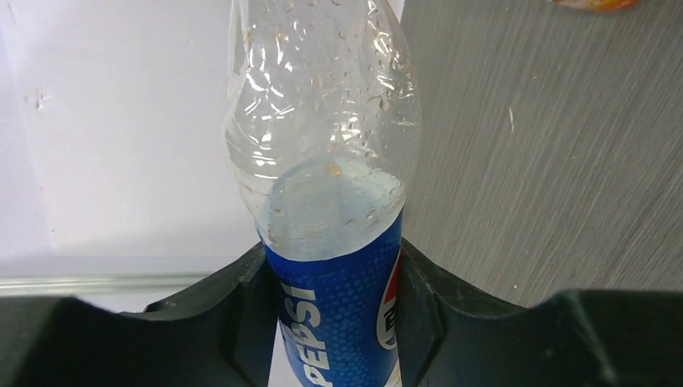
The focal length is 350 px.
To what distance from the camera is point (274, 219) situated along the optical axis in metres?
0.09

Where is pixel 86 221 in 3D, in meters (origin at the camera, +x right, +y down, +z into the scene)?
(-0.487, 0.052, 0.659)

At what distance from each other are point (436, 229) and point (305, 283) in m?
0.39

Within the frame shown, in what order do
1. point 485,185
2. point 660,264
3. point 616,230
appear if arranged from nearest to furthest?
point 660,264 → point 616,230 → point 485,185

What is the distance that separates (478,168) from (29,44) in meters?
0.66

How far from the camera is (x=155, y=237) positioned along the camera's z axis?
705mm

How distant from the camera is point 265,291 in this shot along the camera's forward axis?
0.345 feet

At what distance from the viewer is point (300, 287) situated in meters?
0.10

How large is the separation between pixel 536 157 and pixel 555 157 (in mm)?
21

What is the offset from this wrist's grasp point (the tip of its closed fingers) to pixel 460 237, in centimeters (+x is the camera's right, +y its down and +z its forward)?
(14.3, 3.2, 25.9)

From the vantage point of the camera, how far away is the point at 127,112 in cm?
58.1

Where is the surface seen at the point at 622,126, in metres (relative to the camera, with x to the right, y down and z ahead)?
(0.193, -0.047, 0.237)

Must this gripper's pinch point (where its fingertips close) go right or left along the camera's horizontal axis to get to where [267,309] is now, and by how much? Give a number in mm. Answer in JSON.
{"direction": "left", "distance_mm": 20}

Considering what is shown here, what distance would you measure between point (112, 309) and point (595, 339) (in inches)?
32.92

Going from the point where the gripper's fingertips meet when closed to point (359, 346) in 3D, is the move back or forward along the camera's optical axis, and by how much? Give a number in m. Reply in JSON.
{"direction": "back", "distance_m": 0.032}

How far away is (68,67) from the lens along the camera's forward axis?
1.751ft

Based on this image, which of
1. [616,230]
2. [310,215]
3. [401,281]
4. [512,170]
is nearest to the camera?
[310,215]

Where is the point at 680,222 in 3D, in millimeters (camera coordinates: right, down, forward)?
(201, 17, 205)

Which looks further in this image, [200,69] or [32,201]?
[32,201]

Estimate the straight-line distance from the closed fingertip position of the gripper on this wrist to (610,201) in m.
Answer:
0.21

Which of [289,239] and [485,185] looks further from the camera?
[485,185]

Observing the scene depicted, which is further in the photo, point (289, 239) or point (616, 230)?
point (616, 230)

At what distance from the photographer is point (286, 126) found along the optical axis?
0.256ft

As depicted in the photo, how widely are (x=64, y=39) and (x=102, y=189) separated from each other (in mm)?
256

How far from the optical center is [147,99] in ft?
1.90

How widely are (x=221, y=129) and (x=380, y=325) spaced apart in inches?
22.94

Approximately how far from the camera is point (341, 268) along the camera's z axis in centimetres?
9.3
